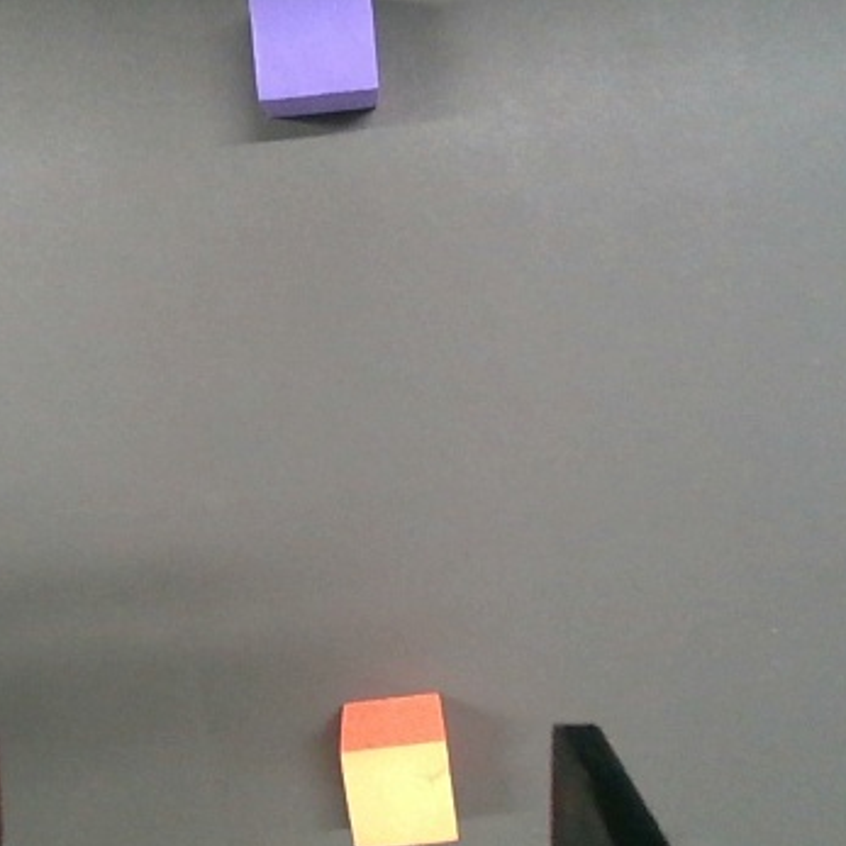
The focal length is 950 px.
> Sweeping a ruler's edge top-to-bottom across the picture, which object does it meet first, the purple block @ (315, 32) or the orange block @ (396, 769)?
the purple block
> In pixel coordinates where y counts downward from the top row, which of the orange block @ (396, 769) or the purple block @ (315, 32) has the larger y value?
the orange block
